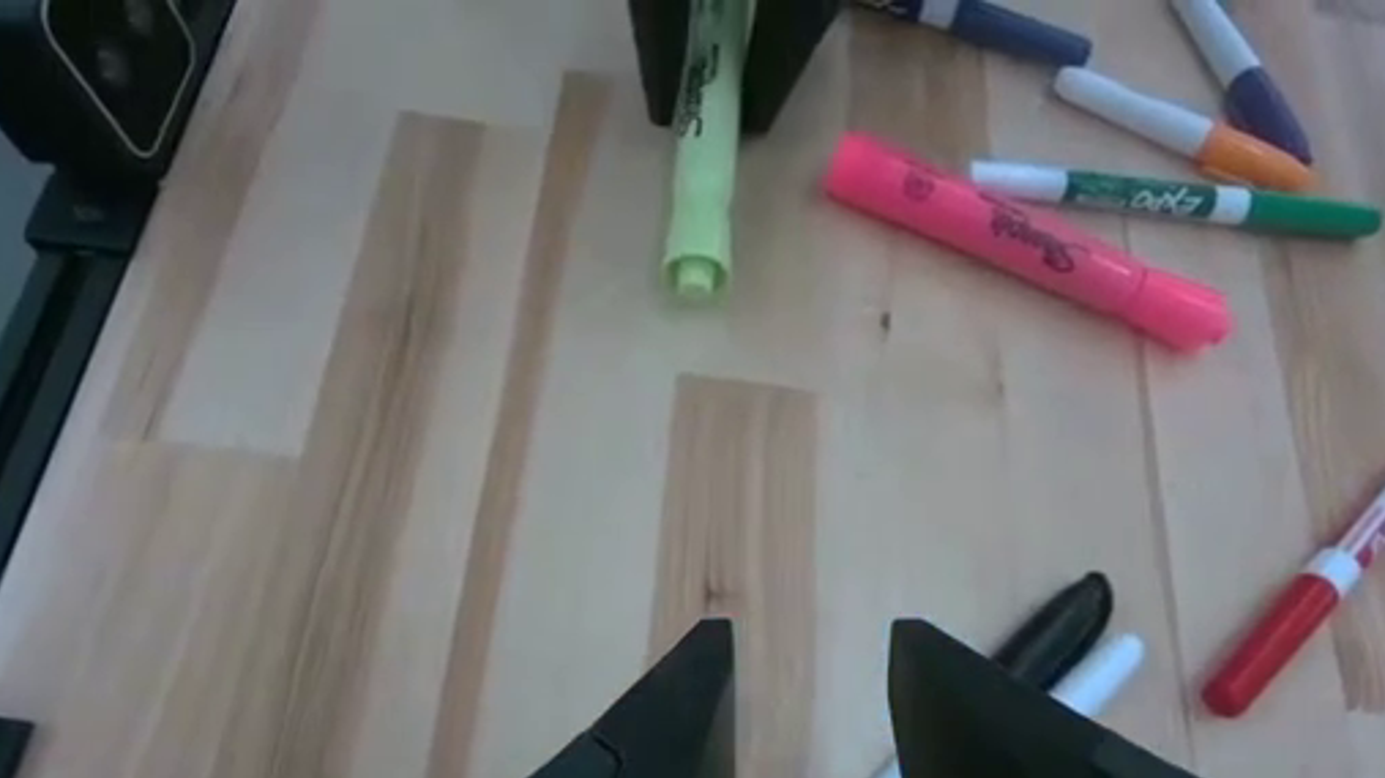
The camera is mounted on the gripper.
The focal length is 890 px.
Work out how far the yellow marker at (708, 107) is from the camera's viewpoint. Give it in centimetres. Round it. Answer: 25 cm
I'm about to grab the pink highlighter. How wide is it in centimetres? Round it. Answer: 2 cm
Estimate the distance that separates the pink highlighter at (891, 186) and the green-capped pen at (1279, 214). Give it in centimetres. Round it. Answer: 13 cm
